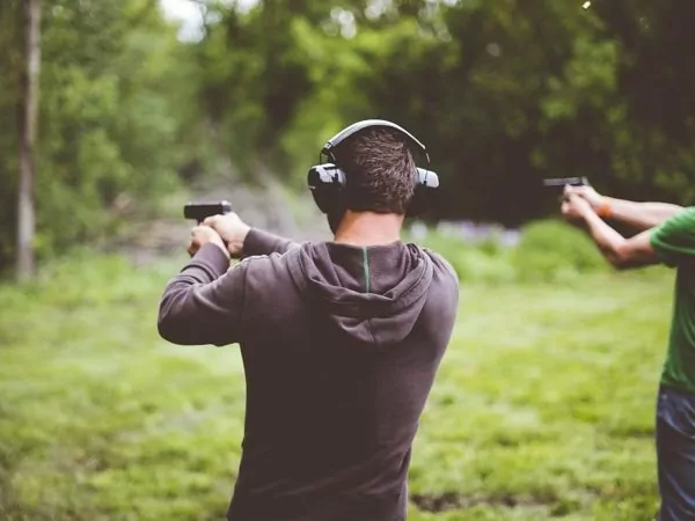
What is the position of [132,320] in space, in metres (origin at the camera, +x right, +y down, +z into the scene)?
(-3.06, 0.85, 11.88)

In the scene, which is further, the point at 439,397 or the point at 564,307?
the point at 564,307

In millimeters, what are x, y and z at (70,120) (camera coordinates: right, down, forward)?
(-5408, -2722, 16214)

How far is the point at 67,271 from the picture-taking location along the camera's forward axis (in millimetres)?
15122

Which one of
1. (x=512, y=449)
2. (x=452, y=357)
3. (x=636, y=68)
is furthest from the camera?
(x=452, y=357)

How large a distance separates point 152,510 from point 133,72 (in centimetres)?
1639

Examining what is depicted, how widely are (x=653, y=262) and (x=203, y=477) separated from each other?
11.5 feet

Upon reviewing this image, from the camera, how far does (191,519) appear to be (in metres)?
4.96

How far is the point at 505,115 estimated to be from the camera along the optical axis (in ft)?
63.1

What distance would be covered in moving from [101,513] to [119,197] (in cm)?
1818

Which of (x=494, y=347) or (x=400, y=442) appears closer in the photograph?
(x=400, y=442)

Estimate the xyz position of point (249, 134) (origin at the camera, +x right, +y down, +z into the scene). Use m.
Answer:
(-4.27, -5.49, 36.56)

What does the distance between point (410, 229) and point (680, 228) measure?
58.2 feet

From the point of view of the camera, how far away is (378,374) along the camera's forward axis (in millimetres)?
2149

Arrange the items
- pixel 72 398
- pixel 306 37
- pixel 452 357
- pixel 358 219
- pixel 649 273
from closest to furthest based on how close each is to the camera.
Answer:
1. pixel 358 219
2. pixel 72 398
3. pixel 452 357
4. pixel 649 273
5. pixel 306 37

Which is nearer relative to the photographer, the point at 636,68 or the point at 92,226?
the point at 636,68

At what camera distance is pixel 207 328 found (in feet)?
6.76

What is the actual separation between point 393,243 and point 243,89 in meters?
32.8

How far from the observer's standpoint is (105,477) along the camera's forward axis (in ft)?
18.1

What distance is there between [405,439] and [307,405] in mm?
307

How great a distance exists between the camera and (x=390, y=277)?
2.12 m

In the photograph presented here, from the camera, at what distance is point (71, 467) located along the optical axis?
574 centimetres

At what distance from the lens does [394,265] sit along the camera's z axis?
2140mm
